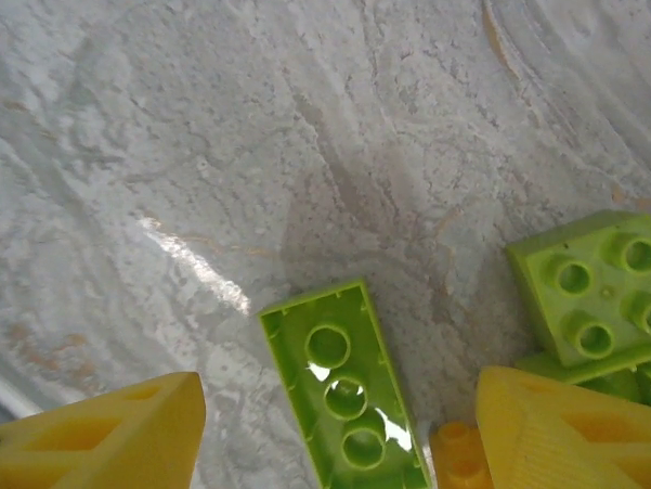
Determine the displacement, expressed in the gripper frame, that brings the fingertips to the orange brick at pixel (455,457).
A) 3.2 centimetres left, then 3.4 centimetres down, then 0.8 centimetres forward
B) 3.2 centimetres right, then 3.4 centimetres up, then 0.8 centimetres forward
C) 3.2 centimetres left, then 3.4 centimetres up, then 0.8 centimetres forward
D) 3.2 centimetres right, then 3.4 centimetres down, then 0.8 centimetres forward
D
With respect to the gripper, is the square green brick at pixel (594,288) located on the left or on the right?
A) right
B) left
A
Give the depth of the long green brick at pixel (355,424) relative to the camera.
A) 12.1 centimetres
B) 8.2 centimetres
A
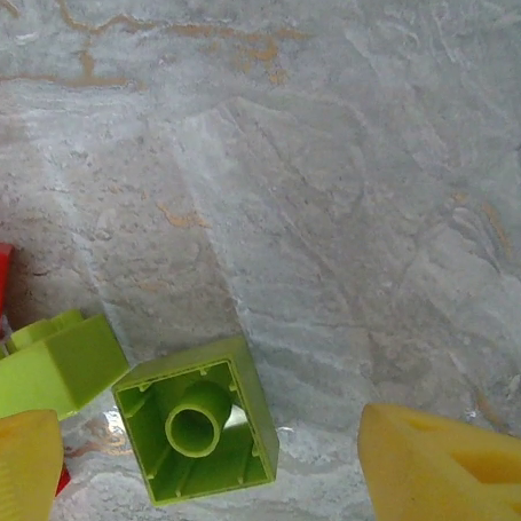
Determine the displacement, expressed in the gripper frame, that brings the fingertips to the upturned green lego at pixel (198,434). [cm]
0.3 centimetres left, then 1.9 centimetres down, then 1.6 centimetres forward
